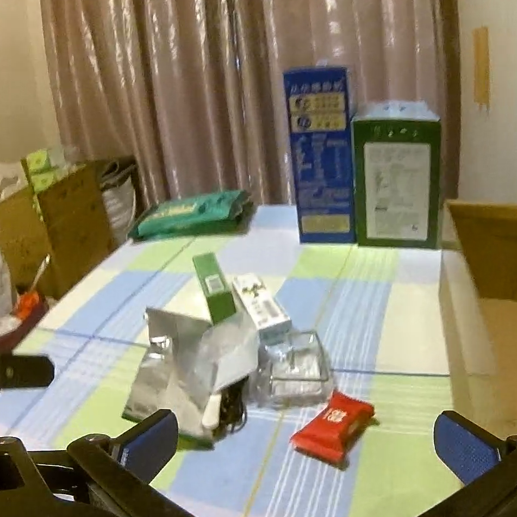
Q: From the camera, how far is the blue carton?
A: About 0.511 metres
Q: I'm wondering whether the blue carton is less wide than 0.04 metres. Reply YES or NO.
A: NO
